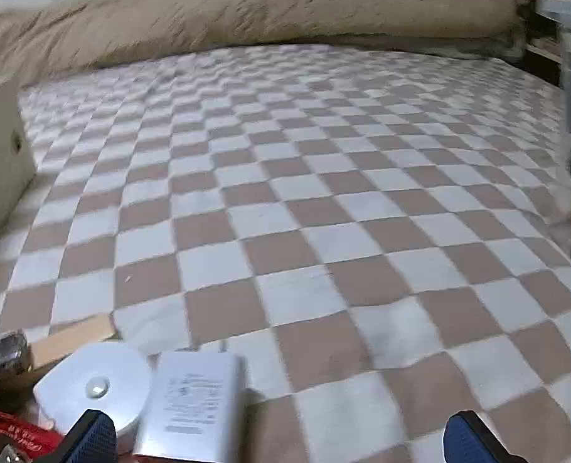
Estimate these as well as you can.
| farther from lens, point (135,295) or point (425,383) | point (135,295) |
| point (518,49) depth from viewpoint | 92.7 centimetres |
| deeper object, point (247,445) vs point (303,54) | point (303,54) |
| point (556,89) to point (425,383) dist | 103.5 centimetres |
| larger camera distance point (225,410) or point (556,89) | point (556,89) |
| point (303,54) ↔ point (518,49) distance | 68.6 centimetres |
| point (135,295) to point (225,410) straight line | 10.3 centimetres |
